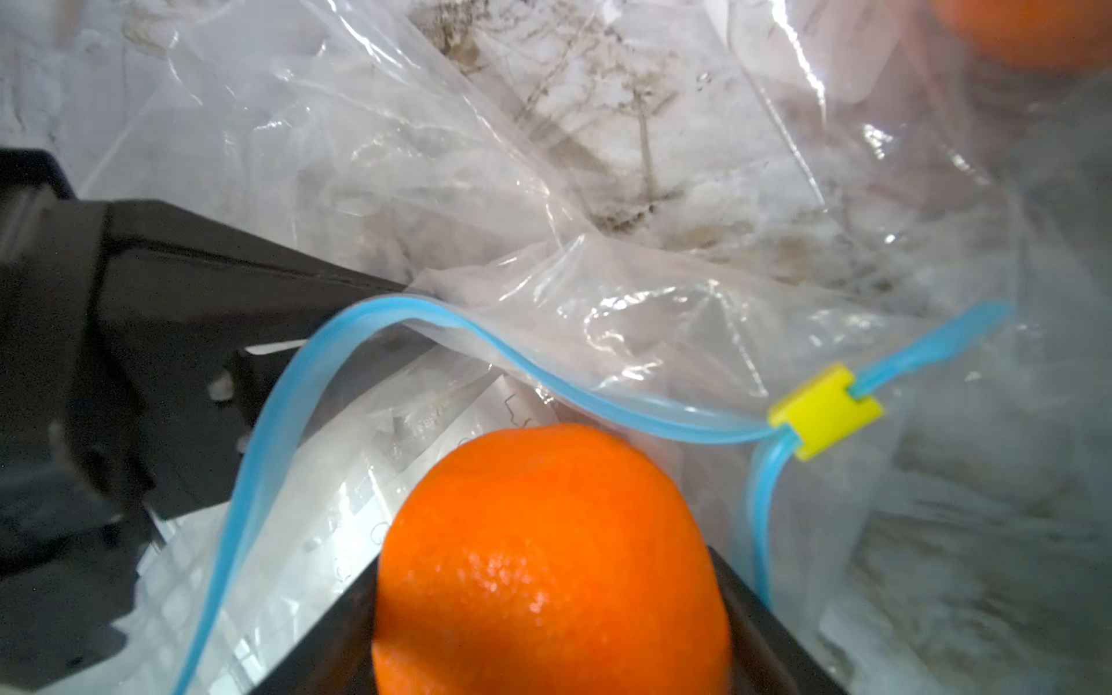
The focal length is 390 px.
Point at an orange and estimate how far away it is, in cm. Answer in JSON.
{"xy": [550, 585], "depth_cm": 6.5}
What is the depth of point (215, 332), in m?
0.085
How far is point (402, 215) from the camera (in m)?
0.150
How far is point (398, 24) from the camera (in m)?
0.148
